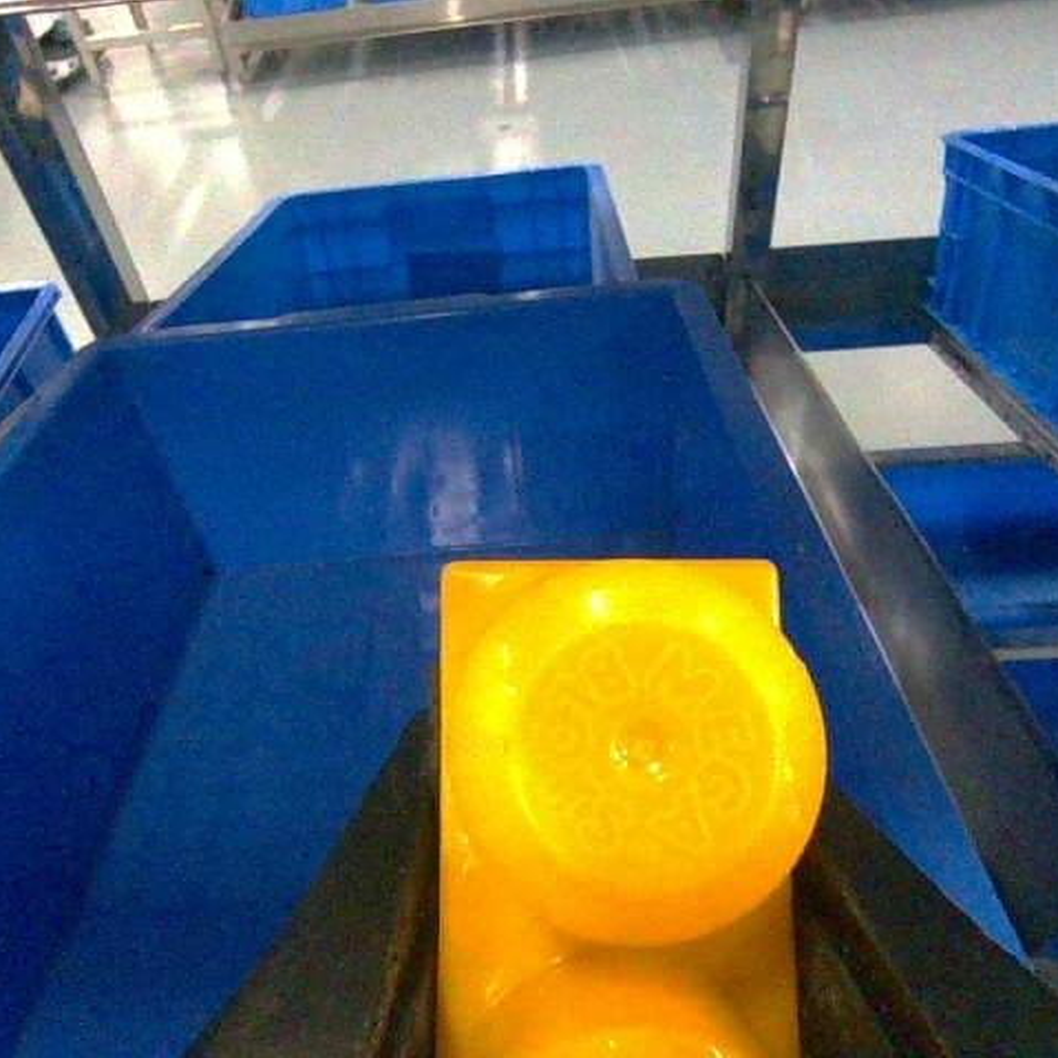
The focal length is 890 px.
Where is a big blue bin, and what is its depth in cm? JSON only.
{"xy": [489, 235], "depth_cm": 91.0}
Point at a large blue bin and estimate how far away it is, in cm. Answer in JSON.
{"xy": [80, 886], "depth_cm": 41.9}
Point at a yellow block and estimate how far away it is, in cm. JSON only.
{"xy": [635, 727], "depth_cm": 6.6}
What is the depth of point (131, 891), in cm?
42.1
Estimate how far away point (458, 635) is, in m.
0.079
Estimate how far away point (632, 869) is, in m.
0.062
